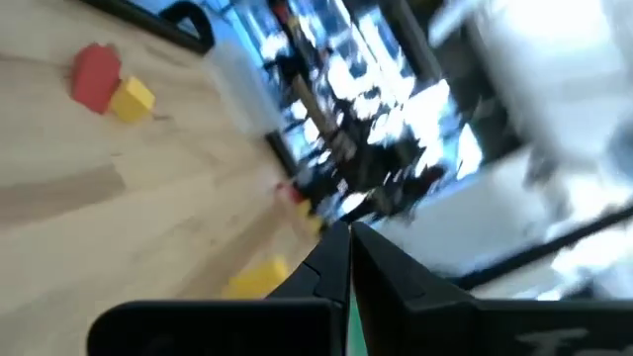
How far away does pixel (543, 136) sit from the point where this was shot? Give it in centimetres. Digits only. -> 337.0
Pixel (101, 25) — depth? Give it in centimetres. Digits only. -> 36.0
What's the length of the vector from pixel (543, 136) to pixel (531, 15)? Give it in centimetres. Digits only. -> 122.0
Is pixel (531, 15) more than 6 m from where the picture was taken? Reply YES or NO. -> NO
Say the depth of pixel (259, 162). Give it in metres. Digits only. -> 0.622
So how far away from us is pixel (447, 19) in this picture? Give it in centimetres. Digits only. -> 346.3
